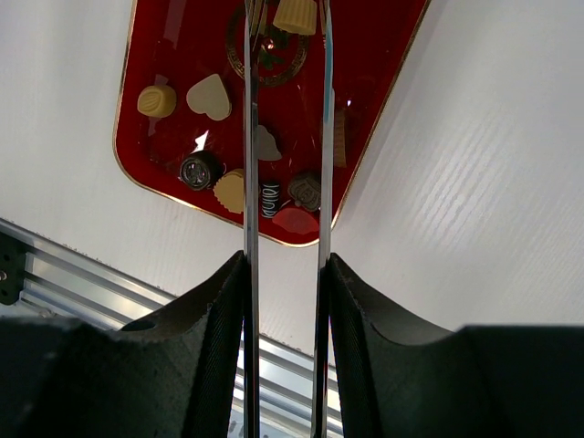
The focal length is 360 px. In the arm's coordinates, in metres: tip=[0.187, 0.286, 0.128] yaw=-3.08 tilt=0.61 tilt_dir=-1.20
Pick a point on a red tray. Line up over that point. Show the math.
Red tray: at (183, 41)
Spot straight below the gripper: (319, 205)
Error right in the image ≈ -0.095 m
Error up in the image ≈ 0.105 m
Image right, in the arm's axes = (cos(yaw), sin(yaw)) = (cos(-3.08), sin(-3.08)) = (-0.998, -0.062)
Image up, in the arm's axes = (-sin(yaw), cos(yaw)) = (0.062, -0.998)
Move = error right × image right + error up × image up = -0.095 × (-0.998, -0.062) + 0.105 × (0.062, -0.998) = (0.101, -0.099) m
Goal = tip + move = (0.187, 0.286) + (0.101, -0.099) = (0.288, 0.187) m
Distance to move = √(0.101² + (-0.099)²) = 0.141 m
Lined up to begin with (within 0.02 m)? 0.141 ≥ 0.02, so no
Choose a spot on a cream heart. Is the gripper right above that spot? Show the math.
Cream heart: at (207, 98)
Spot straight below the gripper: (319, 205)
Error right in the image ≈ -0.075 m
Error up in the image ≈ 0.069 m
Image right, in the arm's axes = (cos(yaw), sin(yaw)) = (cos(-3.08), sin(-3.08)) = (-0.998, -0.062)
Image up, in the arm's axes = (-sin(yaw), cos(yaw)) = (0.062, -0.998)
Move = error right × image right + error up × image up = -0.075 × (-0.998, -0.062) + 0.069 × (0.062, -0.998) = (0.079, -0.064) m
Goal = tip + move = (0.187, 0.286) + (0.079, -0.064) = (0.266, 0.222) m
Distance to move = √(0.079² + (-0.064)²) = 0.102 m
Lined up (within 0.02 m)? 0.102 ≥ 0.02, so no
